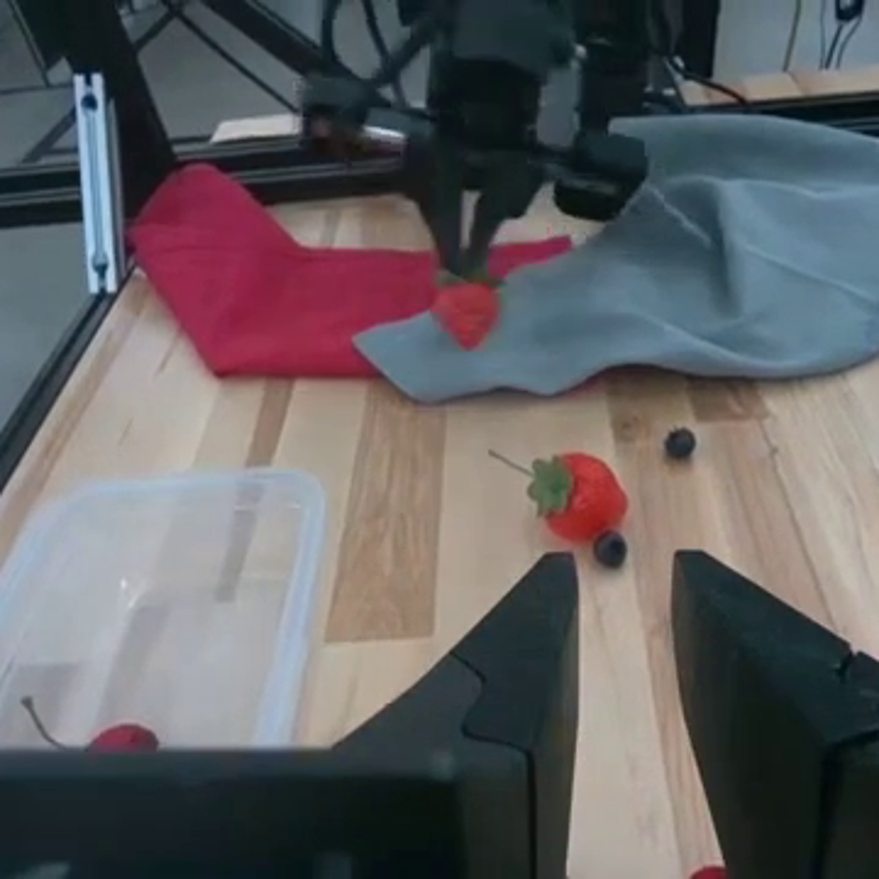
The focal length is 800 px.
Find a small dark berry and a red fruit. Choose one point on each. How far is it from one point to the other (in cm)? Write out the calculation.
Small dark berry: at (609, 548), depth ~ 34.6 cm
Red fruit: at (577, 491), depth ~ 34.5 cm
Offset across the image ~ 2.8 cm
Depth offset = 34.6 - 34.5 = 0.1 cm
Straight-line distance = sqrt(offset across the image**2 + depth offset**2) = sqrt(2.8**2 + 0.1**2) = 2.8 cm
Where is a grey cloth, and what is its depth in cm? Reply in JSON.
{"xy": [804, 233], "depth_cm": 48.8}
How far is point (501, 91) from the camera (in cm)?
39.1
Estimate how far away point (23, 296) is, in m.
2.23
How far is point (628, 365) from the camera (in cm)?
45.1
